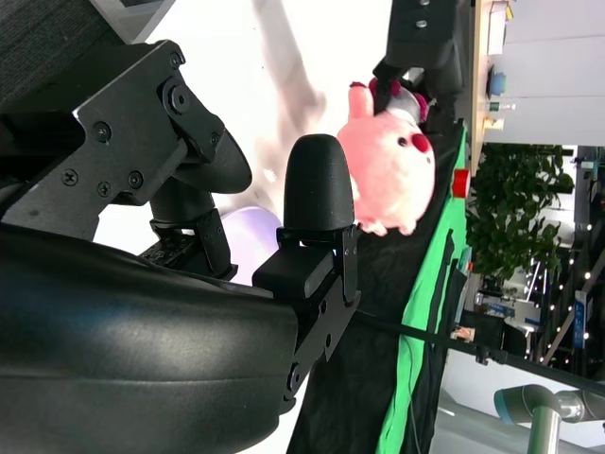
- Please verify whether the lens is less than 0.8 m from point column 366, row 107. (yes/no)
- yes
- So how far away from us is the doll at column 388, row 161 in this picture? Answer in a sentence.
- The distance between the lens and the doll at column 388, row 161 is 0.387 m.
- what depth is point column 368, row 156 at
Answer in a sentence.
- Point column 368, row 156 lies at roughly 0.392 m from the camera.
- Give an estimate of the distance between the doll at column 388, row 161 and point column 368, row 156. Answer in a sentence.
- The estimated distance from point column 368, row 156 to the doll at column 388, row 161 is 0.021 m.
